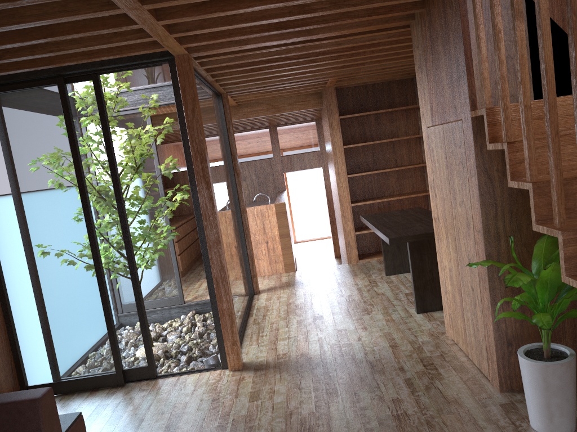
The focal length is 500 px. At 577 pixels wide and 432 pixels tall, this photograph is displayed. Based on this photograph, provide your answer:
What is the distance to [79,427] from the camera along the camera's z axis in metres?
2.91

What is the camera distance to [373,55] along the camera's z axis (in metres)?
4.75

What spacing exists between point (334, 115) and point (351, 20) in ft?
10.4

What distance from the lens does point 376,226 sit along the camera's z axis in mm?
4836

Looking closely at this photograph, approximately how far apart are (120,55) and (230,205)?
2.15 metres

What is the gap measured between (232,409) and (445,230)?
1827 mm

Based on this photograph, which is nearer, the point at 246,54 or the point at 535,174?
the point at 535,174

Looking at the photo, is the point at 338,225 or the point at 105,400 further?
the point at 338,225

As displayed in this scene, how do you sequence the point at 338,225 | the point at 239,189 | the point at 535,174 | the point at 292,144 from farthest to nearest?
the point at 292,144
the point at 338,225
the point at 239,189
the point at 535,174

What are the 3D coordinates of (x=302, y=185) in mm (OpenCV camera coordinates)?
(138, -739, 11186)

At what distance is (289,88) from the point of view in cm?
600

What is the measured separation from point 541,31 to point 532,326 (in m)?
1.64

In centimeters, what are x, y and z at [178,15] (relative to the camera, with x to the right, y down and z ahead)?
(-62, -107, 262)

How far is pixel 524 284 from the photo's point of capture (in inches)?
91.7

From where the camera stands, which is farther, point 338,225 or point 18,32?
point 338,225

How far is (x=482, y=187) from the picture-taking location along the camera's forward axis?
270 cm

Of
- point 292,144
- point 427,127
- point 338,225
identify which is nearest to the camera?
point 427,127

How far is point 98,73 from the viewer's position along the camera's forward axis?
351 centimetres

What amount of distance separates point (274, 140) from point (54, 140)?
558 centimetres

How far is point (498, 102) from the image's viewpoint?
3620 mm

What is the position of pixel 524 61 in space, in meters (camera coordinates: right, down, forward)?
(0.96, -0.67, 2.11)

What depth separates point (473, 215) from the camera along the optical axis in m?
2.85

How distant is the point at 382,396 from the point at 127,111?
4.15 m
